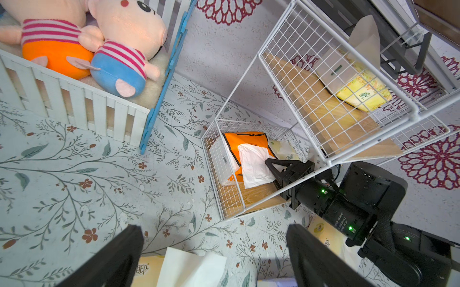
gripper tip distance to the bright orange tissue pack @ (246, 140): 12 inches.
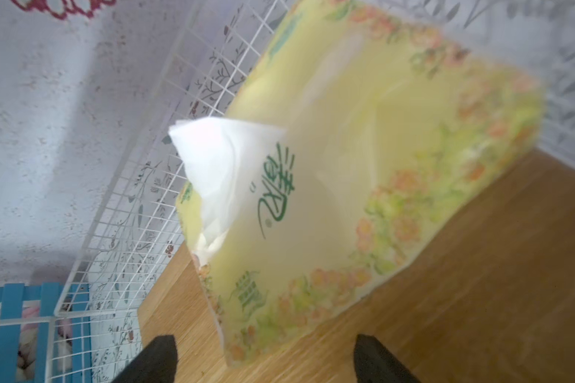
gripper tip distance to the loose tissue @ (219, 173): 3 inches.
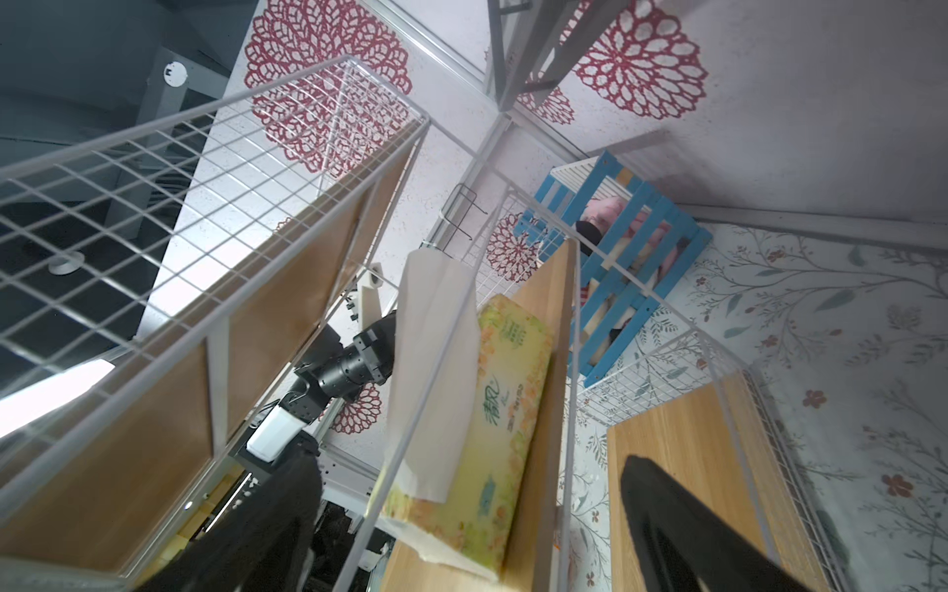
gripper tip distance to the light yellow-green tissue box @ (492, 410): 3 inches.
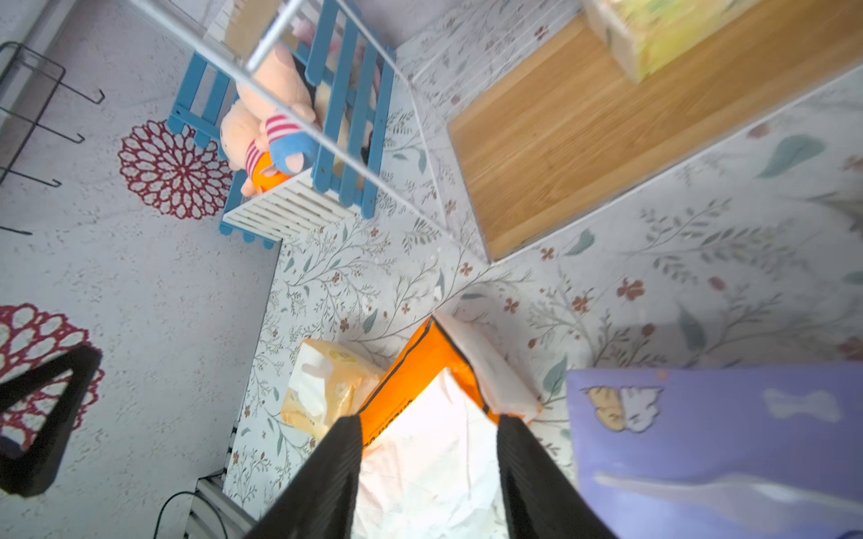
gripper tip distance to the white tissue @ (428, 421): 5 inches.
